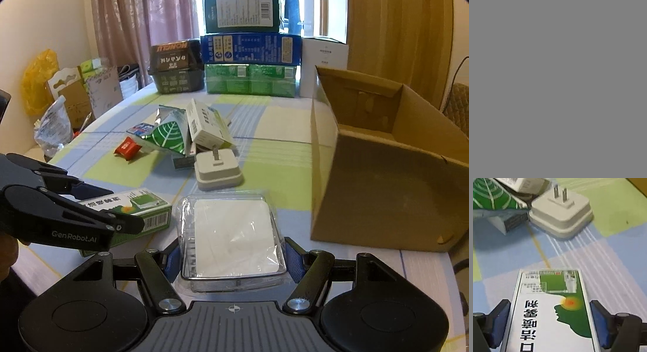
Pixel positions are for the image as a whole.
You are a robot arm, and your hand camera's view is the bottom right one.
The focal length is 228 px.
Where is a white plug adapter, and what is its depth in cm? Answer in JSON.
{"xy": [561, 214], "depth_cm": 25.2}
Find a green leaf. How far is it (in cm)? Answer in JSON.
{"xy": [483, 198], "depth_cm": 22.5}
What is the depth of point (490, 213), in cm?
22.4
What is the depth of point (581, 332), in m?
0.12
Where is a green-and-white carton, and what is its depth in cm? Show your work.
Position in the image: (552, 298)
Endpoints: (508, 318), (592, 319)
Apparent size = √((592 - 508)² + (319 - 318)²) = 84 px
Actual size ≈ 4.8 cm
Distance = focal length × actual size / apparent size = 228 × 4.8 / 84 = 13.0 cm
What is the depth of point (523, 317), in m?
0.13
